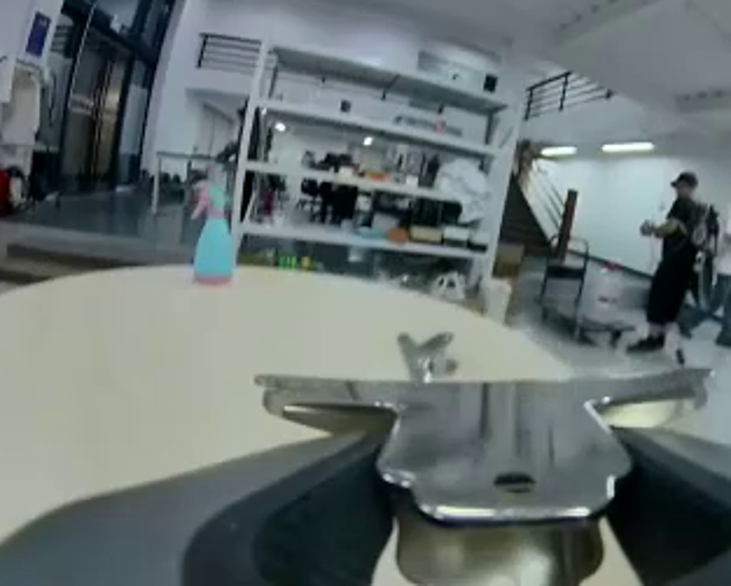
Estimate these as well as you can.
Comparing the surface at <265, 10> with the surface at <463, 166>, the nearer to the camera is the surface at <463, 166>.
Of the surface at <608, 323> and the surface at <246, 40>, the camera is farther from the surface at <246, 40>.
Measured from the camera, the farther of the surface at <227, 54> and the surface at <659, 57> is the surface at <227, 54>.
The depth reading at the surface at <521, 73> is 2.70 m.
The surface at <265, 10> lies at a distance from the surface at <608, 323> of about 9.22 m.
